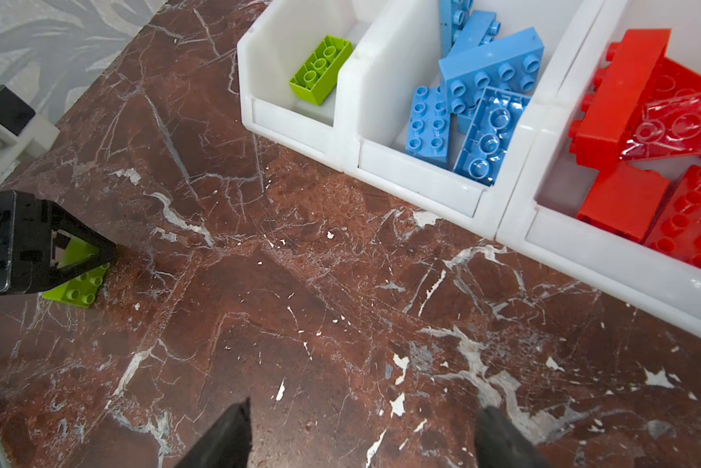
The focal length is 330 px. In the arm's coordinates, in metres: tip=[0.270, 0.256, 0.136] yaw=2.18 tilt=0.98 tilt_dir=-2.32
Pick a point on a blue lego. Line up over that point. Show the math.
Blue lego: pixel (501, 64)
Going straight down, the gripper lands at: (416, 416)
Gap right in the picture ≈ 0.082 m
Gap up in the picture ≈ 0.191 m
Picture right, in the arm's axes = (cos(yaw), sin(yaw)) = (cos(2.18), sin(2.18)) = (-0.572, 0.820)
Picture up, in the arm's axes = (-sin(yaw), cos(yaw)) = (-0.820, -0.572)
Move = gap right · picture right + gap up · picture up = 0.082 · (-0.572, 0.820) + 0.191 · (-0.820, -0.572) = (-0.204, -0.042) m
Target = tip + move = (0.270, 0.256) + (-0.204, -0.042) = (0.066, 0.214) m
Distance to move = √((-0.204)² + (-0.042)²) = 0.208 m
Lined up before moving (within 0.02 m)? 0.208 ≥ 0.02, so no
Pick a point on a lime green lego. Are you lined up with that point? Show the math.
Lime green lego: pixel (313, 82)
Going straight down, the gripper lands at: (416, 416)
Gap right in the picture ≈ -0.070 m
Gap up in the picture ≈ 0.267 m
Picture right, in the arm's axes = (cos(yaw), sin(yaw)) = (cos(2.18), sin(2.18)) = (-0.572, 0.820)
Picture up, in the arm's axes = (-sin(yaw), cos(yaw)) = (-0.820, -0.572)
Move = gap right · picture right + gap up · picture up = -0.070 · (-0.572, 0.820) + 0.267 · (-0.820, -0.572) = (-0.179, -0.210) m
Target = tip + move = (0.270, 0.256) + (-0.179, -0.210) = (0.091, 0.046) m
Distance to move = √((-0.179)² + (-0.210)²) = 0.276 m
Lined up (within 0.02 m)? 0.276 ≥ 0.02, so no
